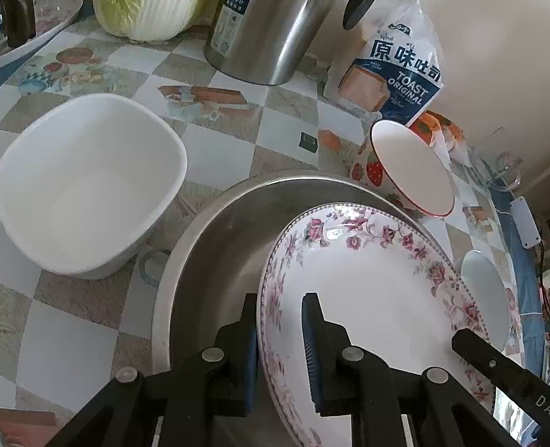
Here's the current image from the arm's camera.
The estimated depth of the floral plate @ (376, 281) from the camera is 18.4 centimetres.
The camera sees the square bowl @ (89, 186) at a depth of 17.9 centimetres.
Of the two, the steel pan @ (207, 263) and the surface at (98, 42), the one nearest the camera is the steel pan @ (207, 263).
